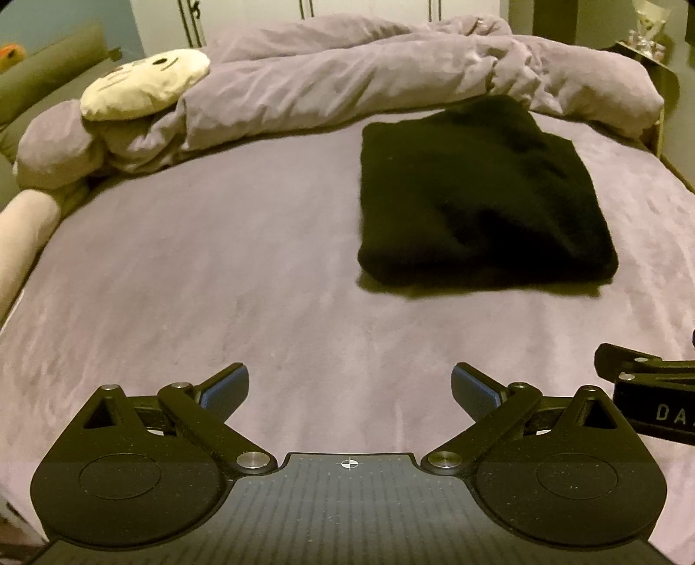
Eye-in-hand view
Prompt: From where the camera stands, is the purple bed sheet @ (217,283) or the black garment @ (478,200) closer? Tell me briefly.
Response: The black garment.

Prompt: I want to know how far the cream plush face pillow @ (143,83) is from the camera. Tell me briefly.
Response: Estimated at 45.6 cm.

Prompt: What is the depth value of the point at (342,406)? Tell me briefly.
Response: 24.0 cm from the camera.

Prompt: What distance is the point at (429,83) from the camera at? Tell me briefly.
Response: About 52.8 cm.

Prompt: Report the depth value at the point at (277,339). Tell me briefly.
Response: Roughly 28.8 cm from the viewpoint.

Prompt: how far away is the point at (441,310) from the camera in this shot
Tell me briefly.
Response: Close to 28.6 cm.

